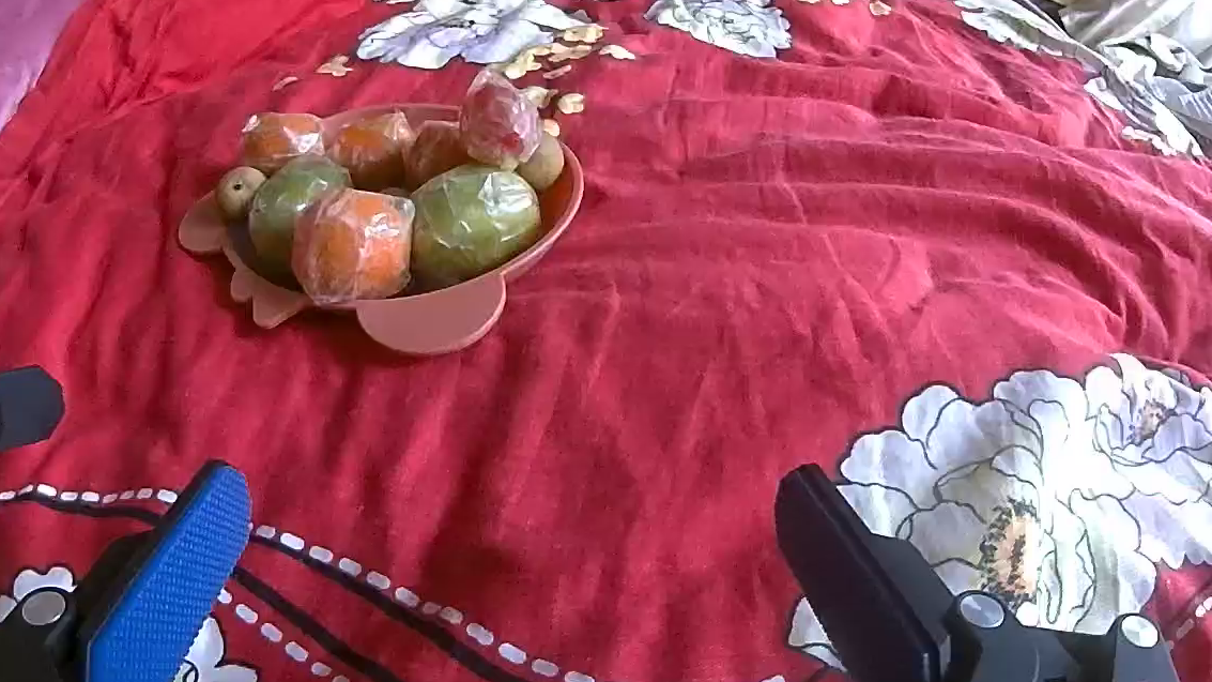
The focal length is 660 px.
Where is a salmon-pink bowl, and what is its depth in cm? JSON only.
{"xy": [450, 319], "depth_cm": 20.1}
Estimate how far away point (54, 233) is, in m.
0.266
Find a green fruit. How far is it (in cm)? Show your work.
Position in the image: (479, 217)
Opposite edges: (413, 243), (535, 194)
Apparent size = √((535 - 413)² + (243 - 194)²) = 131 px
Real size ≈ 4.7 cm
Depth = focal length × real size / apparent size = 660 × 4.7 / 131 = 23.7 cm
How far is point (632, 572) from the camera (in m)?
0.143
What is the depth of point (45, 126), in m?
0.368
